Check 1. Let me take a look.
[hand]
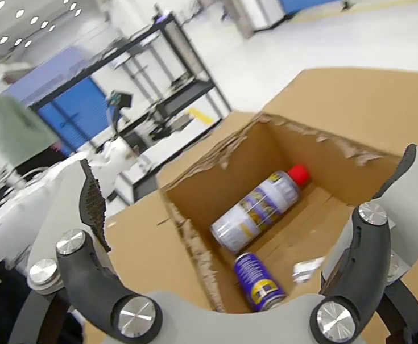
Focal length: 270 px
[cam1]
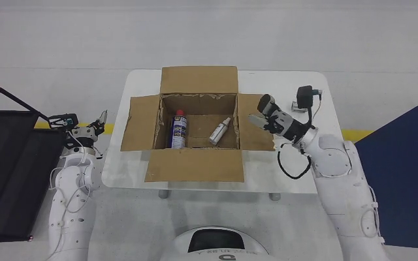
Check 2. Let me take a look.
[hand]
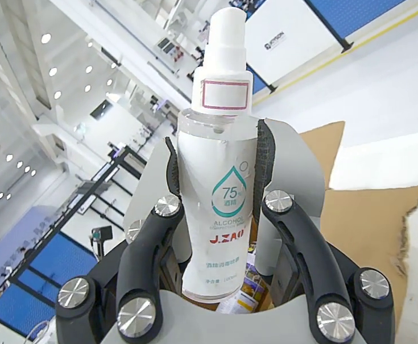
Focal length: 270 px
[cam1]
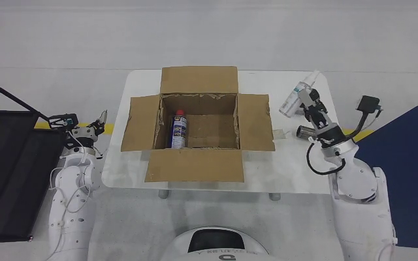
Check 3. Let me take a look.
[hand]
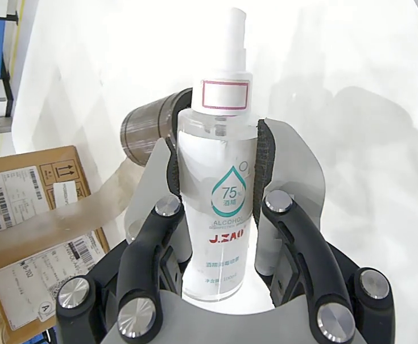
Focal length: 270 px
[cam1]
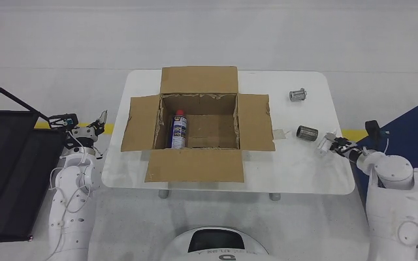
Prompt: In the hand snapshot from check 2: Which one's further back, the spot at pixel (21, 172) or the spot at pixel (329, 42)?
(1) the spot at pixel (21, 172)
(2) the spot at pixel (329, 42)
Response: 1

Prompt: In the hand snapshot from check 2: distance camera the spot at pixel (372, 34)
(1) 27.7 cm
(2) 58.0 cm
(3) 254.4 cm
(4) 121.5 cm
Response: 3

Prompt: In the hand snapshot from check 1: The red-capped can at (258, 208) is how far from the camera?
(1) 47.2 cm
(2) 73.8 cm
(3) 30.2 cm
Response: 1

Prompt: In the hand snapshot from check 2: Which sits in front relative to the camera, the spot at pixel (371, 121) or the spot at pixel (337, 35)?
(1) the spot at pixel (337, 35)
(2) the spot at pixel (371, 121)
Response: 2

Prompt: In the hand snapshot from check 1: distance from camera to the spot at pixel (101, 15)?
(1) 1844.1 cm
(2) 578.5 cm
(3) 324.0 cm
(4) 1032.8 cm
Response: 2

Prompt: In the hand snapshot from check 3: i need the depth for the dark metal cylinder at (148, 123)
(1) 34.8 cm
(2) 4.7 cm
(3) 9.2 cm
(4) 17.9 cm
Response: 4

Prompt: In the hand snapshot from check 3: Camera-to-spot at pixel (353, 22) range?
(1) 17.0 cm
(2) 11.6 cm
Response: 2

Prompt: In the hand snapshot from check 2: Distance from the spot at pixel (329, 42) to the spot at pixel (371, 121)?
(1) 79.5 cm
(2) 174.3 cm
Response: 2

